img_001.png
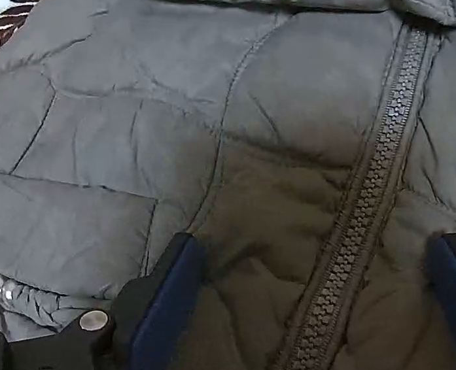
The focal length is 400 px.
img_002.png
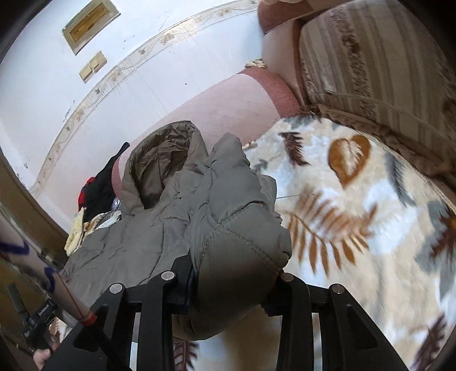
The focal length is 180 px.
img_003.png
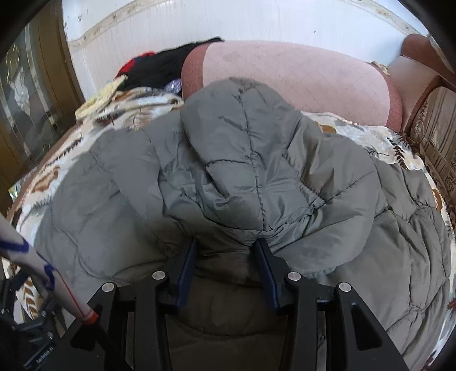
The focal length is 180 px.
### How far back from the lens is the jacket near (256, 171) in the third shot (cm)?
10.5

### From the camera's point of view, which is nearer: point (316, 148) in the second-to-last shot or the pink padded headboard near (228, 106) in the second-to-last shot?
point (316, 148) in the second-to-last shot

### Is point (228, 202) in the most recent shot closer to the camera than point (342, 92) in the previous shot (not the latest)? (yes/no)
yes

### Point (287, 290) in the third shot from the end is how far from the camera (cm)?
10.7

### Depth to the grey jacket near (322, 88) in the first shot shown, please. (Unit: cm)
13.2

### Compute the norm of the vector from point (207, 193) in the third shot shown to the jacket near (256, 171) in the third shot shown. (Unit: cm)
3.3

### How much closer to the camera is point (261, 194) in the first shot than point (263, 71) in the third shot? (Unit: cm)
27.5

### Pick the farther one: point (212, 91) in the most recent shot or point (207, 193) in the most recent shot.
point (212, 91) in the most recent shot

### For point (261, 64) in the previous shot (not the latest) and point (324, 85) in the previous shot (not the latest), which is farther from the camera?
point (261, 64) in the previous shot (not the latest)

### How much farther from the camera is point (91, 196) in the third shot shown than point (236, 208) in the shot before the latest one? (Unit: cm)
5.7

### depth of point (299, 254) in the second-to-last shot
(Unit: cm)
22.2

